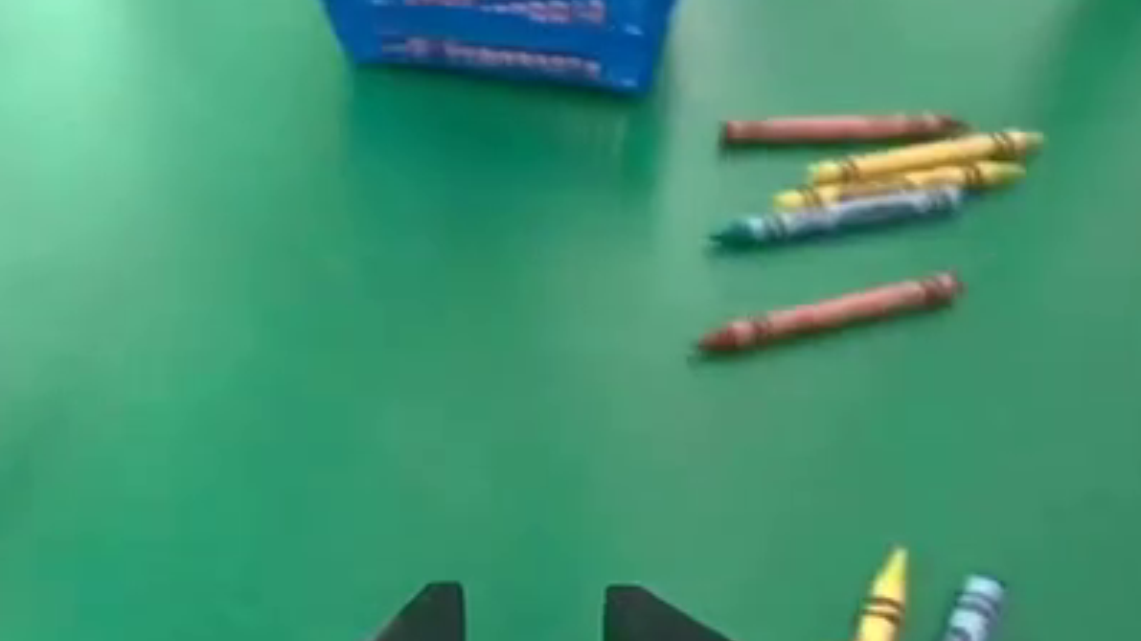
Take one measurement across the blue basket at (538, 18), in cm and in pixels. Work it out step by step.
Physical span ≈ 13.3 cm
Edges: (329, 14), (671, 14)
Span in pixels = 671 − 329 = 342 px
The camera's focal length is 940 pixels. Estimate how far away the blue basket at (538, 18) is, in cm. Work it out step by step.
Depth = focal length × physical span / span in pixels = 940 × 13.3 / 342 = 36.6 cm
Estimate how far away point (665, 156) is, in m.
0.349
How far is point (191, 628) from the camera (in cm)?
25.2
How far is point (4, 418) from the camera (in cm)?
29.4
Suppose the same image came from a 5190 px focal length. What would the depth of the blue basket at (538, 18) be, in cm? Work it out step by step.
Depth = focal length × physical span / span in pixels = 5190 × 13.3 / 342 = 201.8 cm
